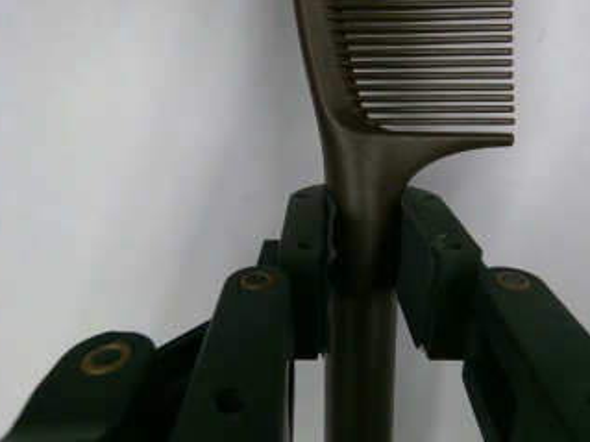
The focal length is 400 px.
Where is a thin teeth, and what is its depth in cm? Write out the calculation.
Position in the image: (404, 39)
Edge pixels: (339, 63), (511, 63)
Span in pixels = 511 - 339 = 172 px
Actual span ≈ 4.1 cm
Depth = focal length × actual span / span in pixels = 400 × 4.1 / 172 = 9.5 cm
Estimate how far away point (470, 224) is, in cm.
13.4
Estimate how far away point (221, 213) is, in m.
0.14
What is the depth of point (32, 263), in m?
0.15
